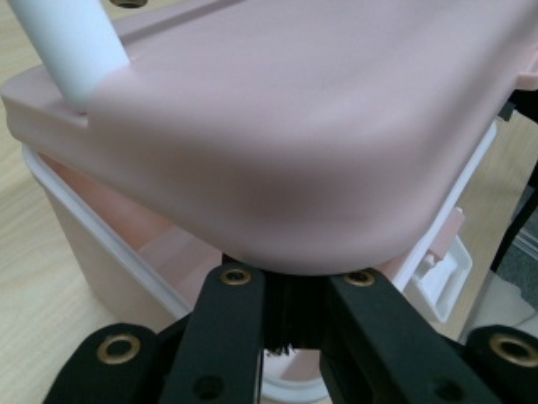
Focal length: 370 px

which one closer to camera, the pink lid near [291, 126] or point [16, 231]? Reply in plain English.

In the comparison between the pink lid near [291, 126] and point [16, 231], the closer to the camera is the pink lid near [291, 126].

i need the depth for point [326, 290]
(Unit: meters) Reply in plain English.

Relative to the camera, point [326, 290] sits at a depth of 0.076 m.

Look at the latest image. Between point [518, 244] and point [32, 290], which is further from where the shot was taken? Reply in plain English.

As for point [32, 290] and point [518, 244], the farther away is point [518, 244].

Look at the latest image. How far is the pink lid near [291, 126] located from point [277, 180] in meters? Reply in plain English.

The 3D distance between the pink lid near [291, 126] and point [277, 180] comes to 0.010 m.

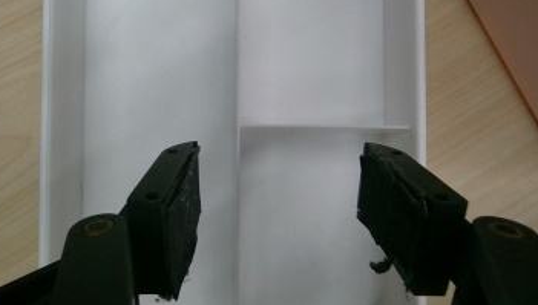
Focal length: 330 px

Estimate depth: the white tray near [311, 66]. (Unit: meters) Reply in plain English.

The white tray near [311, 66] sits 0.167 m from the camera.

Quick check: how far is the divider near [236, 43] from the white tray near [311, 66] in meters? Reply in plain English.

From the divider near [236, 43] to the white tray near [311, 66] it is 0.039 m.

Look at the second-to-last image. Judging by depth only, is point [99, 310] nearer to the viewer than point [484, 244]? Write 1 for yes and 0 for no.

1

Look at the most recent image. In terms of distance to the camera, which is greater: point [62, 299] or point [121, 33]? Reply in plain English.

Of point [62, 299] and point [121, 33], the one sitting further away is point [121, 33].

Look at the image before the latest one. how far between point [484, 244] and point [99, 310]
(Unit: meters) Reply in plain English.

Straight-line distance, point [484, 244] to point [99, 310]: 0.330 m.

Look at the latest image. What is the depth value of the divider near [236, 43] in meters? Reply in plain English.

From where the picture was taken, the divider near [236, 43] is about 0.162 m away.

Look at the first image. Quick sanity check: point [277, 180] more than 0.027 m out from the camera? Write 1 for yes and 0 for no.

1

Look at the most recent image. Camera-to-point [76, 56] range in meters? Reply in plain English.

The scene depth at point [76, 56] is 0.154 m.

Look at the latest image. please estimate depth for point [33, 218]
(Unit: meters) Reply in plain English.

From the lens, point [33, 218] is about 0.151 m away.

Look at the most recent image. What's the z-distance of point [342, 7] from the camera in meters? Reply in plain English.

The depth of point [342, 7] is 0.169 m.

